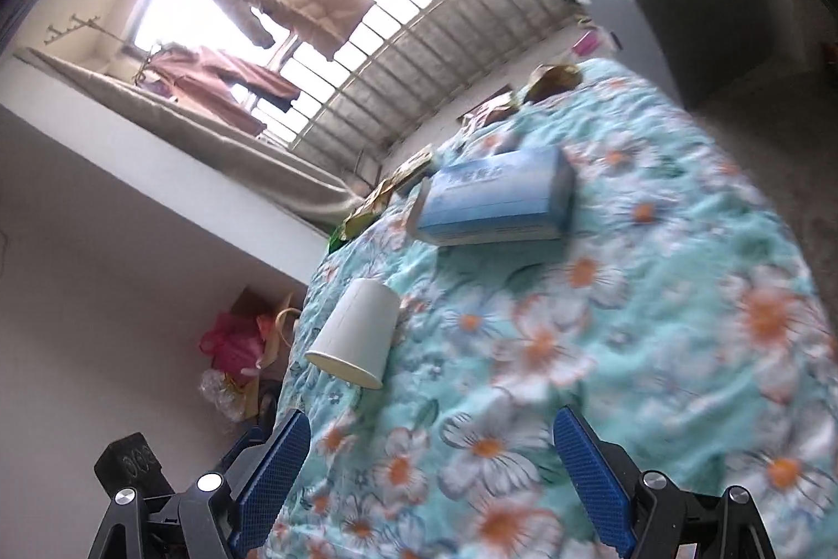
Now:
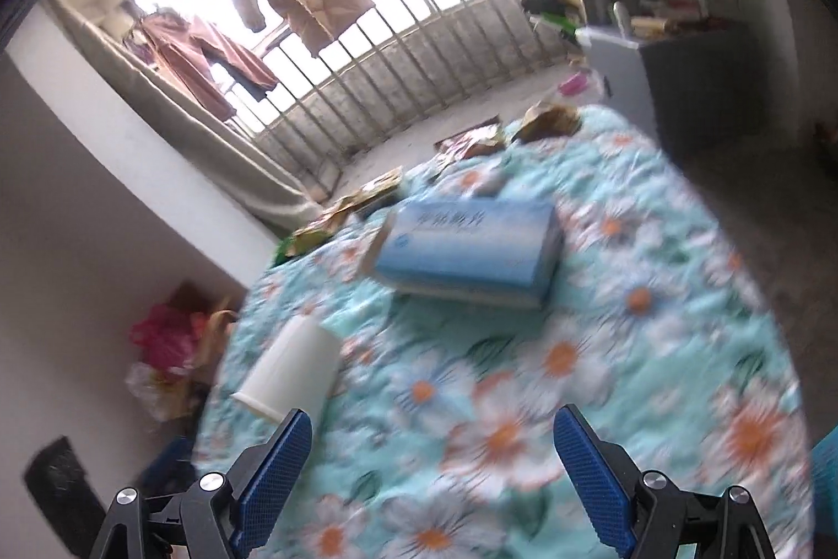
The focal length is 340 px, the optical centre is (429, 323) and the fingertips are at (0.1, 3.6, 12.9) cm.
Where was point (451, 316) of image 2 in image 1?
[487, 256]
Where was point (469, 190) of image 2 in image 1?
[490, 151]
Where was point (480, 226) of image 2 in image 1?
[500, 175]
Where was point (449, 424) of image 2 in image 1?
[495, 345]
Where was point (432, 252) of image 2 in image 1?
[463, 204]
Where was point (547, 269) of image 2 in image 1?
[560, 201]
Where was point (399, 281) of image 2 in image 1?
[440, 236]
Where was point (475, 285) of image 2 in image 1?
[501, 225]
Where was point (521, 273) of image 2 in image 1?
[536, 205]
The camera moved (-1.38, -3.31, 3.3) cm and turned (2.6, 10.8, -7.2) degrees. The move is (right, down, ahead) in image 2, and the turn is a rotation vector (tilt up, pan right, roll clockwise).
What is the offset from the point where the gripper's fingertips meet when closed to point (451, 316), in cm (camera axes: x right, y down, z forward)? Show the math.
In image 1: (487, 256)
Lens distortion: small
Without the rotation = (487, 256) rotated by (-2.6, -10.8, 7.2) degrees = (429, 276)
Disparity in y = 276 - 316 = -40 px
Pixels from centre = 276 - 323 = -47 px
Depth = (focal length × move down - pixels from centre × move ahead) / disparity = (340 × (-3.31) - (-47) × 3.3) / (-40) = (-1125.4 - (-155.1)) / (-40) = -970.3 / (-40) = 24.3 cm
Right of the camera = (x - centre x) × depth / focal length = (451 - 429) × 24.3 / 340 = 1.6 cm
Down from the camera = (y - centre y) × depth / focal length = (316 - 323) × 24.3 / 340 = -0.5 cm
Offset = (right, down, depth) - fingertips = (1.6, -0.5, 24.3) - (0.1, 3.6, 12.9) = (1.5, -4.1, 11.4) cm
If I closed now, would that point be between the fingertips? no
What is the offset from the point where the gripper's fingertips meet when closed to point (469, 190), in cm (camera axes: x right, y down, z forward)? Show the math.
In image 1: (490, 151)
Lens distortion: too large to triangulate
Depth ≈ 29.4 cm
Right of the camera ≈ 3.7 cm
Down from the camera ≈ -12.2 cm
Offset = (right, down, depth) - fingertips = (3.7, -12.2, 29.4) - (0.1, 3.6, 12.9) = (3.6, -15.8, 16.5) cm
If I closed now, would that point be between the fingertips? no
